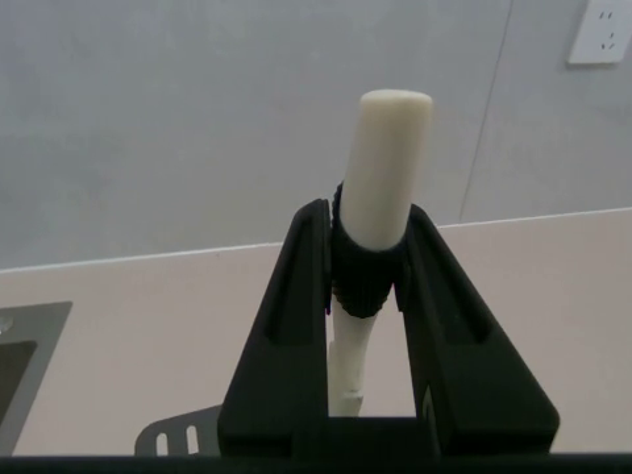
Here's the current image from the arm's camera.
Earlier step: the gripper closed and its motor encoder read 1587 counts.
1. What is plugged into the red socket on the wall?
The socket on the wall is white, not red, and nothing can be seen plugged into it.
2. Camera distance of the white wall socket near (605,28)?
Close to 48.8cm.
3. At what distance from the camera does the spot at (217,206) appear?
Maybe 55.5cm.
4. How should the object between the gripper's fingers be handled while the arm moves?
Keep a firm, steady grip on it and move slowly so it doesn't slip or twist.
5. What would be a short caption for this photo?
Gripper holding a pale rod over a counter
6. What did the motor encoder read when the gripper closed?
The motor encoder read 1587 counts.
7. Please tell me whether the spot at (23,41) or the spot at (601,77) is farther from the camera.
I'd go with the spot at (601,77).
